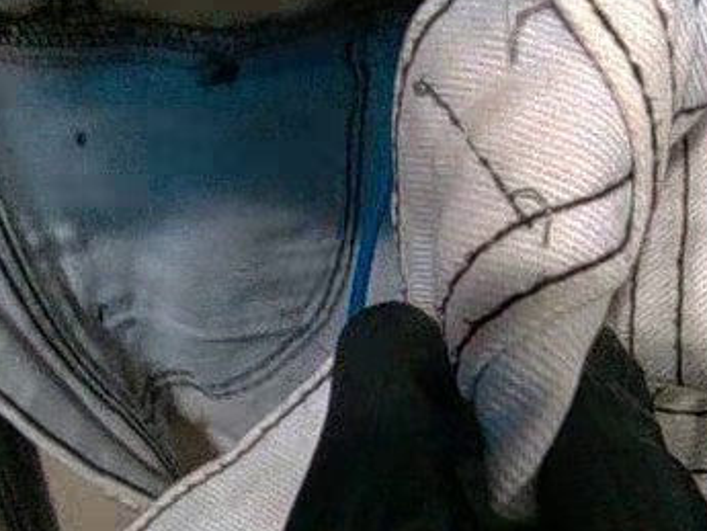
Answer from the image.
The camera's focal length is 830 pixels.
**From this vantage point, how far off is the white denim garment seen at (617, 109)? Answer in a sentence.**
I'd say 65 millimetres.

**What's the spatial distance between the white denim garment seen at (617, 109) and the spot at pixel (128, 281)? Tell me briefly.**
Looks like 134 millimetres.

**Depth-wise, the spot at pixel (128, 281) or the spot at pixel (607, 152): which comes first? Answer in a sentence.**
The nearer one is the spot at pixel (607, 152).

